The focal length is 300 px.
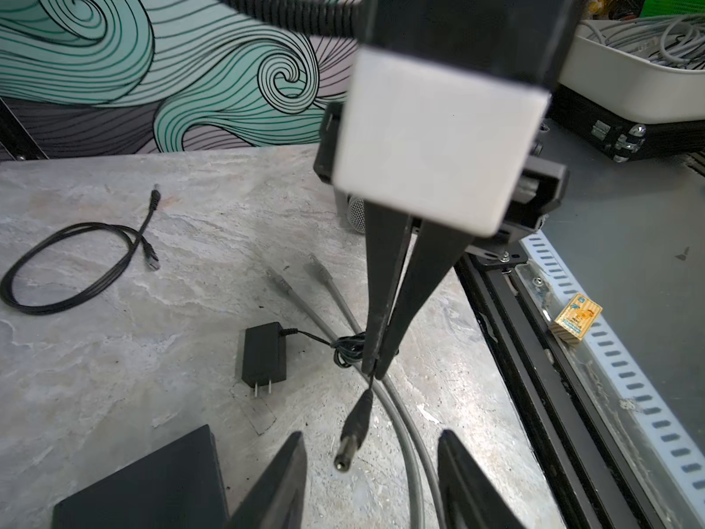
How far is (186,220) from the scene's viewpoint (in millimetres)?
454

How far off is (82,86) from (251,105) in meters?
0.279

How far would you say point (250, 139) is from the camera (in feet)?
2.121

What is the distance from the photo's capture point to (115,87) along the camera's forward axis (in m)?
0.564

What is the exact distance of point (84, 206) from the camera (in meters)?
0.478

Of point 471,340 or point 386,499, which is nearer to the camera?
point 386,499

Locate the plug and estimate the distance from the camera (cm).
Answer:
[351, 437], 9.6 cm

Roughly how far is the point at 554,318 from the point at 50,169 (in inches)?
31.70

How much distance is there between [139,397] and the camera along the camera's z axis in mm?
290

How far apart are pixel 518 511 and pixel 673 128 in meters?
0.639

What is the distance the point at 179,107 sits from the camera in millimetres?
596

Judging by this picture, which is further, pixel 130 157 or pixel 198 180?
pixel 130 157

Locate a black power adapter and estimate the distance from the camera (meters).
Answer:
(263, 353), 0.288 meters

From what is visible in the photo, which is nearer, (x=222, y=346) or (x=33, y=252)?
(x=222, y=346)

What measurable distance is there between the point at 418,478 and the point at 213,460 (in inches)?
6.36

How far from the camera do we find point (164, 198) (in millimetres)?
488

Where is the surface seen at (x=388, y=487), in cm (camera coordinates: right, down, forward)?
(3.0, 16.9, 23.4)

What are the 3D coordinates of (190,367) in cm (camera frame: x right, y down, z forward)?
(-16.2, 9.7, 30.8)

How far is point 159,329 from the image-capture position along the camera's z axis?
33.7 cm
